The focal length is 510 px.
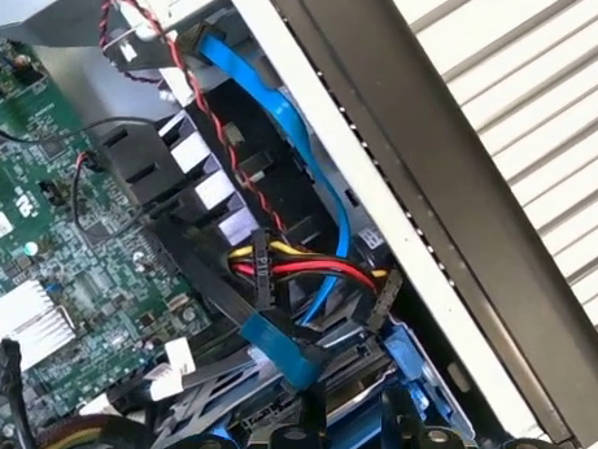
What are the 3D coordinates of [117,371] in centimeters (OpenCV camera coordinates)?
(-11.4, 9.3, 31.9)

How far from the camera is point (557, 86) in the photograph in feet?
1.147

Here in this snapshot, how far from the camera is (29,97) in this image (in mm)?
323

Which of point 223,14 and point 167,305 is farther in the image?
point 167,305

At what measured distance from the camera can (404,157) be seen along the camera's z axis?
169 mm

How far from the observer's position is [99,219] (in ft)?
1.054

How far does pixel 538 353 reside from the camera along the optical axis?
16.8cm

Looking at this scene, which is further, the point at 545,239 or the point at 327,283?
the point at 545,239

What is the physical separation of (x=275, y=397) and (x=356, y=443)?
0.150 feet

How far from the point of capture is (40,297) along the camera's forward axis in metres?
0.309

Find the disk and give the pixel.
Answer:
(353, 440)

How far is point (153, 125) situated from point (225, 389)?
0.129 m

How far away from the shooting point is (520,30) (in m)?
0.350

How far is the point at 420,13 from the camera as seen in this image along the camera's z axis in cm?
35.1

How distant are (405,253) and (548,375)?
0.065m

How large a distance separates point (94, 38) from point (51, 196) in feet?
0.316

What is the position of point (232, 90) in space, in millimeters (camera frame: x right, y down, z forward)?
(-30, -61, 239)

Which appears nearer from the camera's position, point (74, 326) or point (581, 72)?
point (74, 326)
